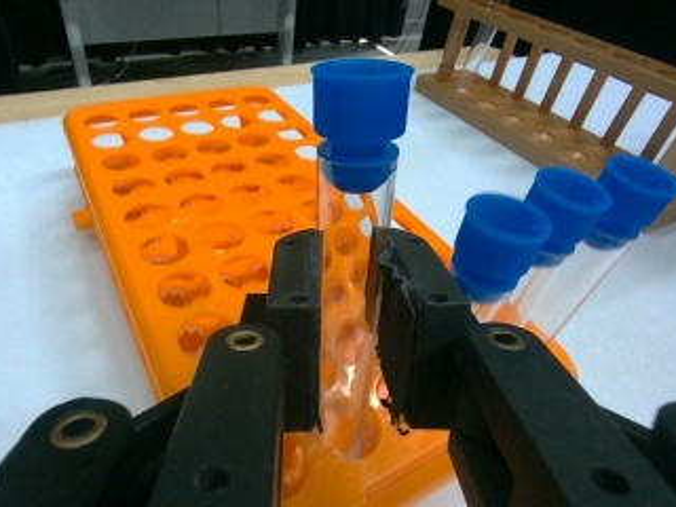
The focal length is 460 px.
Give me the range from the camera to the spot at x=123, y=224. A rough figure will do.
~7 inches

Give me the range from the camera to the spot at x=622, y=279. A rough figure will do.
~11 inches

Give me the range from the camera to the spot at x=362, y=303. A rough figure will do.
~3 inches

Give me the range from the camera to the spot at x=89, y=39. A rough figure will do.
~57 inches

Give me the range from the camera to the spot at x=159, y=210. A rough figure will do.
~7 inches

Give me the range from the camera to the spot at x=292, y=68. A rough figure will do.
~20 inches

